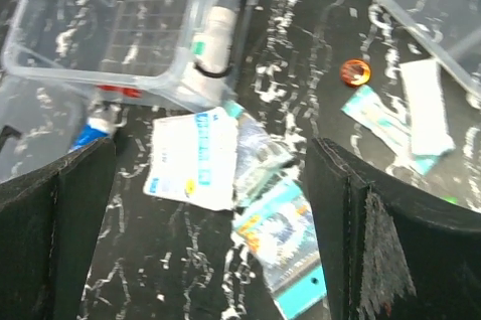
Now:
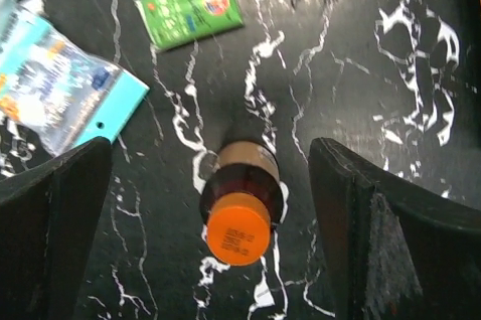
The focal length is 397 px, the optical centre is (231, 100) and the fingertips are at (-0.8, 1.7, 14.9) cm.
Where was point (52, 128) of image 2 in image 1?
[276, 268]
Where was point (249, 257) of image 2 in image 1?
out of view
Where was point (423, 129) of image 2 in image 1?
out of view
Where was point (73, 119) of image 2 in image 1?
[295, 267]
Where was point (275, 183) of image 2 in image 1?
out of view
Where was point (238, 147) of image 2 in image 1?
out of view
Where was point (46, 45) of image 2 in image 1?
[295, 206]
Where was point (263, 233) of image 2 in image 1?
out of view
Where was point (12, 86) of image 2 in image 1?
[260, 226]
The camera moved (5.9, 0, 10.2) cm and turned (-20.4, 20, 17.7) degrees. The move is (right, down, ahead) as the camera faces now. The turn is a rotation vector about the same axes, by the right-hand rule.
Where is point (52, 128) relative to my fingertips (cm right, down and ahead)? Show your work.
In image 1: (276, 268)
Lens distortion: small
With the camera's turn undone = (276, 268) rotated by (20.4, -20, -17.7) degrees = (163, 120)
Shift in x = 163 - 52 = 111 px
Pixels from centre = 163 - 231 = -68 px
Depth = (focal length × move right - pixels from centre × move ahead) / shift = (397 × 5.9 - (-68) × 10.2) / 111 = (2342.3 - (-693.6)) / 111 = 3035.9 / 111 = 27.4 cm
Right of the camera = (x - centre x) × depth / focal length = (52 - 231) × 27.4 / 397 = -12.4 cm
Down from the camera = (y - centre y) × depth / focal length = (128 - 100) × 27.4 / 397 = 1.9 cm
From the fingertips = (right, down, depth) - fingertips = (-12.4, 1.9, 27.4) - (-0.8, 1.7, 14.9) = (-11.6, 0.2, 12.5) cm
Between the fingers? no
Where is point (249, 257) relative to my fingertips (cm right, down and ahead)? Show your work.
In image 1: out of view, so can't triangulate
Depth by eye ≈ 17.5 cm
Right of the camera = (x - centre x) × depth / focal length = (249 - 231) × 17.5 / 397 = 0.8 cm
Down from the camera = (y - centre y) × depth / focal length = (257 - 100) × 17.5 / 397 = 6.9 cm
From the fingertips = (right, down, depth) - fingertips = (0.8, 6.9, 17.5) - (-0.8, 1.7, 14.9) = (1.6, 5.2, 2.6) cm
Between the fingers? no
